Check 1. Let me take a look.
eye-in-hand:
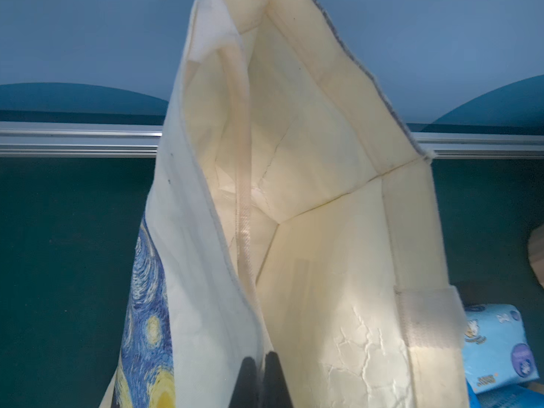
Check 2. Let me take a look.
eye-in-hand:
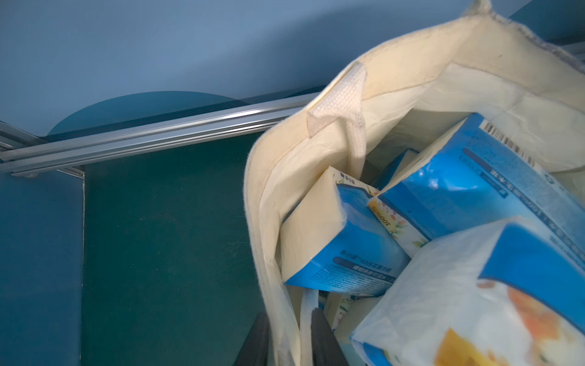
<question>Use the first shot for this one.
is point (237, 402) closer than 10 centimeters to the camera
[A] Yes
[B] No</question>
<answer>[A]</answer>
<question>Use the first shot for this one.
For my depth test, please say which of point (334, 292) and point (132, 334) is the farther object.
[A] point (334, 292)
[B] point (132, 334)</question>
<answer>[A]</answer>
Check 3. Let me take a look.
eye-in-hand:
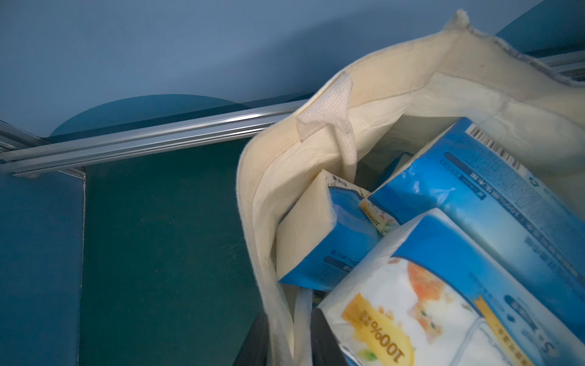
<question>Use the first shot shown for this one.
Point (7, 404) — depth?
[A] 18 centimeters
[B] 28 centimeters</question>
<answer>[B]</answer>
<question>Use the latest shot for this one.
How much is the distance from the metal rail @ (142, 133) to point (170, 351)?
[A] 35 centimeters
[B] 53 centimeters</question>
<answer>[A]</answer>
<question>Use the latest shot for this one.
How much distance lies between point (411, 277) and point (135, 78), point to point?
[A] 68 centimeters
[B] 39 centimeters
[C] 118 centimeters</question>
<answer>[B]</answer>
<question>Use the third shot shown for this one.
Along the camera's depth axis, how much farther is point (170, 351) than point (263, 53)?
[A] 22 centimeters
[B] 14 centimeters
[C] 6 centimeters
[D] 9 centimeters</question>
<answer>[C]</answer>
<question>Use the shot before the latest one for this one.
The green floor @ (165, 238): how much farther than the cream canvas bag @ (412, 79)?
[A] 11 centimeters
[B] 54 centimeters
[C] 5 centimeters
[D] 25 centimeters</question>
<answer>[D]</answer>
